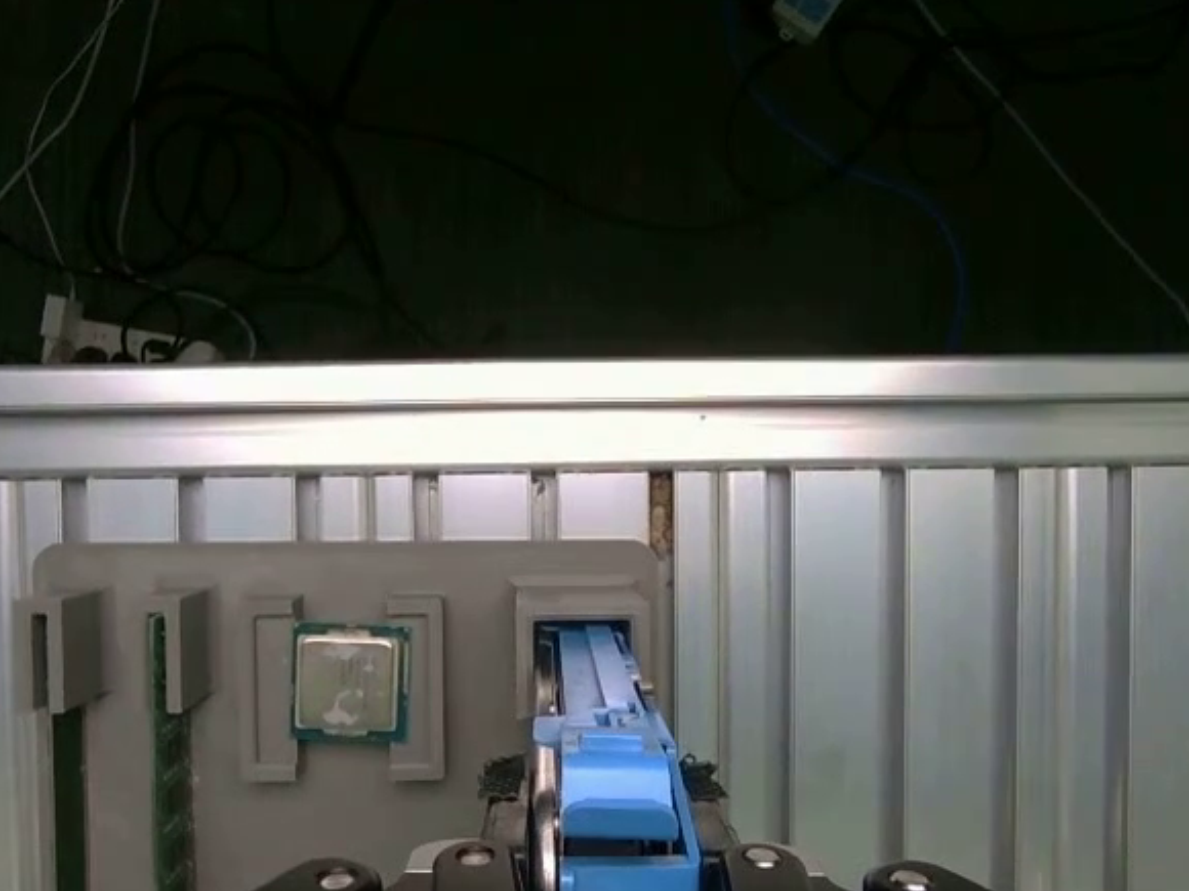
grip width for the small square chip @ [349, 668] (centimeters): 4
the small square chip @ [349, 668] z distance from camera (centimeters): 25
